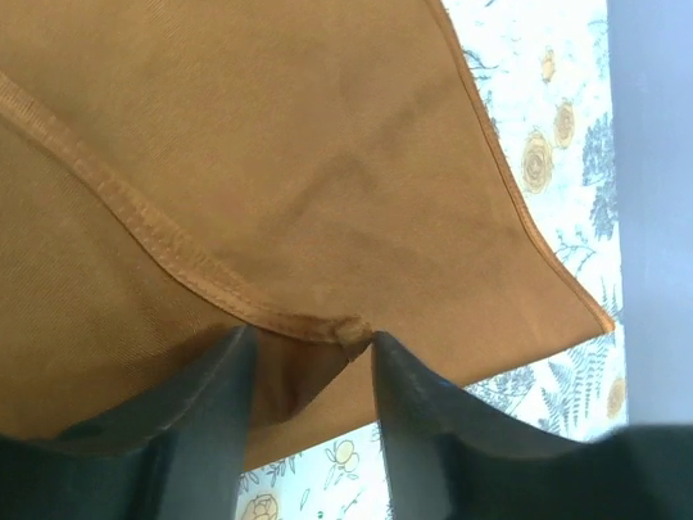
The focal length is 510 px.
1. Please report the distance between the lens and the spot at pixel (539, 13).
27.9 cm
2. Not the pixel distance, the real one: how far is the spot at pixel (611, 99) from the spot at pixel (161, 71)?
33.1 cm
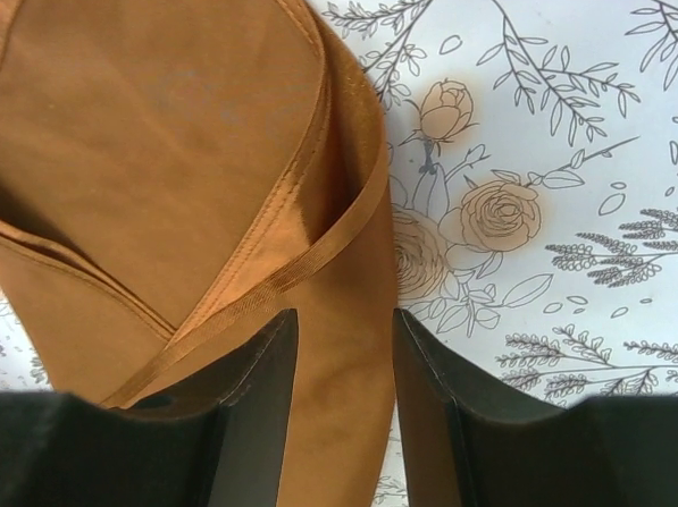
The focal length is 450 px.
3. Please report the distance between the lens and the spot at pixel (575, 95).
12.9 cm
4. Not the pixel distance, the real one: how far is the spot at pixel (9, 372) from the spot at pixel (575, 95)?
37.5 cm
